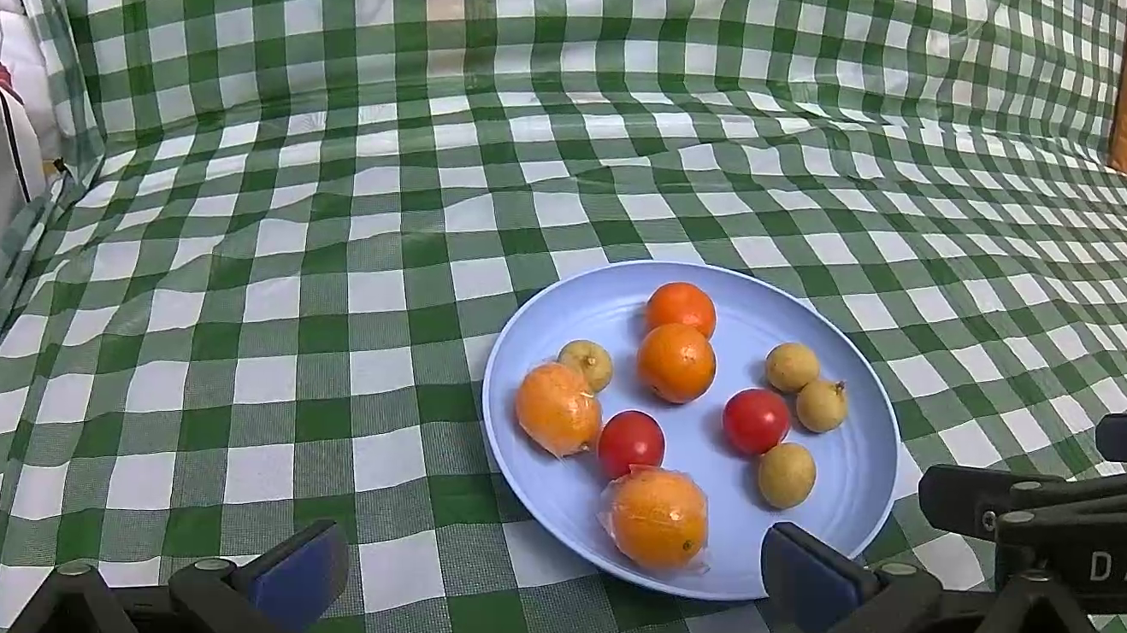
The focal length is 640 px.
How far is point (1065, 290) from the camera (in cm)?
43.0
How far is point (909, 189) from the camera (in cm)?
50.1
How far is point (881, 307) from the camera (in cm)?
38.9
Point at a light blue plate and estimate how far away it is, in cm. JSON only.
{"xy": [598, 307], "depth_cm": 34.1}
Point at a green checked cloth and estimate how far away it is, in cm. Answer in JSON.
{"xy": [379, 75], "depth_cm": 49.4}
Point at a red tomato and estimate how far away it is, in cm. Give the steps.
Pixel: (630, 442)
Endpoints: (597, 451), (662, 432)
Size in the image = sqrt((662 - 597)^2 + (451 - 432)^2) = 68 px
True size ≈ 2.8 cm
Depth = focal length * true size / size in the image = 640 * 2.8 / 68 = 26.4 cm
